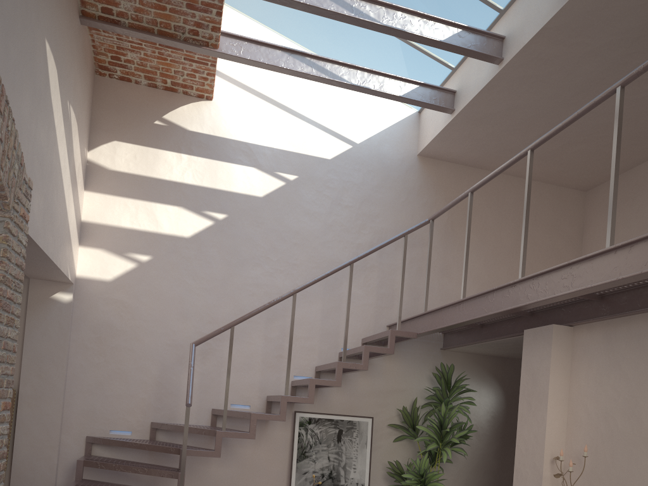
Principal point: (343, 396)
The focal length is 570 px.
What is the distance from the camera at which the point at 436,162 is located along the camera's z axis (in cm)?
676

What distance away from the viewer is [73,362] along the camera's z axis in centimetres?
566

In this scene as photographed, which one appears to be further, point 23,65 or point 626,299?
point 626,299

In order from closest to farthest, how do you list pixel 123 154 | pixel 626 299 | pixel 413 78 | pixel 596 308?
pixel 626 299 → pixel 596 308 → pixel 123 154 → pixel 413 78

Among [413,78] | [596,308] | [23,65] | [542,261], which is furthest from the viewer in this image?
[542,261]

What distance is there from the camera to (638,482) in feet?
12.4

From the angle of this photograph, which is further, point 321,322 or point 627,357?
point 321,322

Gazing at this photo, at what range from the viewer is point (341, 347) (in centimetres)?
643

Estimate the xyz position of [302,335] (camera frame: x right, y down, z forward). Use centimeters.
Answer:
(-45, -67, 630)

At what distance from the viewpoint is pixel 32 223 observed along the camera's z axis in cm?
398

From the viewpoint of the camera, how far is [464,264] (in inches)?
193

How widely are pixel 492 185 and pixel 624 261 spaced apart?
428 centimetres

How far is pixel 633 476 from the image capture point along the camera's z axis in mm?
3825

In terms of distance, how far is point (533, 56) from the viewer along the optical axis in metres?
4.73

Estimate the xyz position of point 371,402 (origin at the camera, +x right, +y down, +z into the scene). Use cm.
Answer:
(32, 7, 652)

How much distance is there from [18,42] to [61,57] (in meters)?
1.15

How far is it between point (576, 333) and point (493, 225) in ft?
9.60

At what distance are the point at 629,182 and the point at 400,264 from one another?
9.20 ft

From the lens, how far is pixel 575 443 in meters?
4.41

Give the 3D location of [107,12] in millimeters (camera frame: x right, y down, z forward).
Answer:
(-1990, -3236, 4834)

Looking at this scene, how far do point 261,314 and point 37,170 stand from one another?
2616mm

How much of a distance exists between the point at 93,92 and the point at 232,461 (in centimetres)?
397

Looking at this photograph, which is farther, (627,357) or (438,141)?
(438,141)
